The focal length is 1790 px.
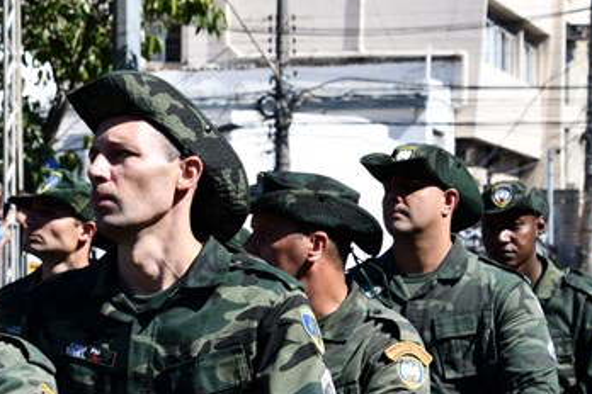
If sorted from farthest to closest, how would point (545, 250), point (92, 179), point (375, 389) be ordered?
point (545, 250)
point (375, 389)
point (92, 179)

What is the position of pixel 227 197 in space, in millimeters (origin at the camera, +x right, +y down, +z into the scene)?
(-164, 2, 4272)

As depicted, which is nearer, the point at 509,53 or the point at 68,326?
the point at 68,326

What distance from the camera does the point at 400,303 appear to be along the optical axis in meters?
6.15

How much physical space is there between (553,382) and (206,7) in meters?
16.5

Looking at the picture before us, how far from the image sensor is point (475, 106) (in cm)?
4395

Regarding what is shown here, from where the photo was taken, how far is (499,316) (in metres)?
6.08

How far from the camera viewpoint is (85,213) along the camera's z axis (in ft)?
23.9

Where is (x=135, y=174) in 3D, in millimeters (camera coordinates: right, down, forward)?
(-370, -54, 4109)

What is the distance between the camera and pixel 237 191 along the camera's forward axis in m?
4.29

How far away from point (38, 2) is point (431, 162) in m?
17.7

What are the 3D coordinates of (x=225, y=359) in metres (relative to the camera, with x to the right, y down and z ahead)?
(-0.16, 0.37, 4.03)

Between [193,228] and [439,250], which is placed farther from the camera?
[439,250]

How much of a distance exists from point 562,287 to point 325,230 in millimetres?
2249

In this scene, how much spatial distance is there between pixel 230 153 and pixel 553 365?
2157mm

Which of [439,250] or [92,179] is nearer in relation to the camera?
[92,179]

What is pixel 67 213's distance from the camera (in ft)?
23.8

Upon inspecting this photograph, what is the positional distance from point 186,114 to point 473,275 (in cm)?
221

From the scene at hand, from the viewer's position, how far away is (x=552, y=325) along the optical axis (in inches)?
287

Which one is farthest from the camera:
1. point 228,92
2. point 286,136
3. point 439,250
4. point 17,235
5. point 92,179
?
point 228,92

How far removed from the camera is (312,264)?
17.5 feet

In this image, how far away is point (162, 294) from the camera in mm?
4104

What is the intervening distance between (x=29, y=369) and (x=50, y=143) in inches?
790
